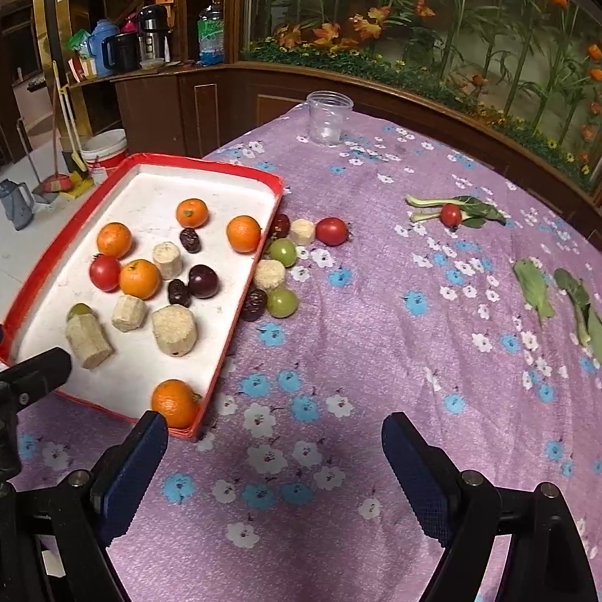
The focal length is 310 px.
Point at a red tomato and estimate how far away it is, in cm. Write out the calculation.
Location: (331, 231)
Edges: (314, 232), (349, 232)
Size in the image = 349 - 314 = 35 px
Actual size ~ 3.6 cm
Depth = focal length * actual size / size in the image = 310 * 3.6 / 35 = 31.9 cm
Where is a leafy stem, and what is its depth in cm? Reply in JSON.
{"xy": [480, 209], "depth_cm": 37.3}
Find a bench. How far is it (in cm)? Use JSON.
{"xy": [365, 337], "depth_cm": 25.7}
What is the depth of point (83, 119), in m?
1.328
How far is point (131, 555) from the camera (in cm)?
14.9
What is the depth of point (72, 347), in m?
0.201
